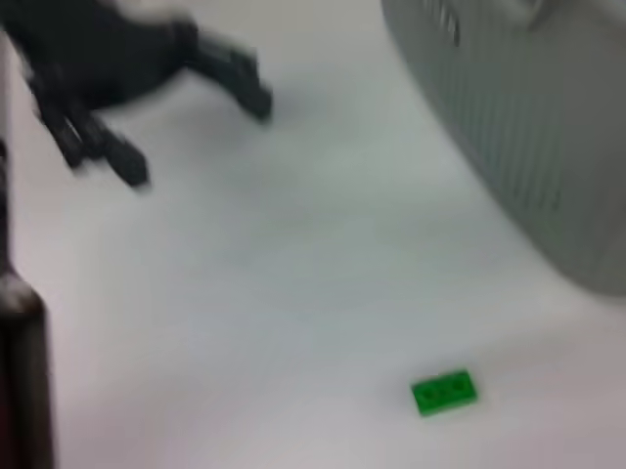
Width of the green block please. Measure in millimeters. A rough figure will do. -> 21 mm
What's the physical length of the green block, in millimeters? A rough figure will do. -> 34 mm
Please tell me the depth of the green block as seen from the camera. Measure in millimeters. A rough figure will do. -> 342 mm
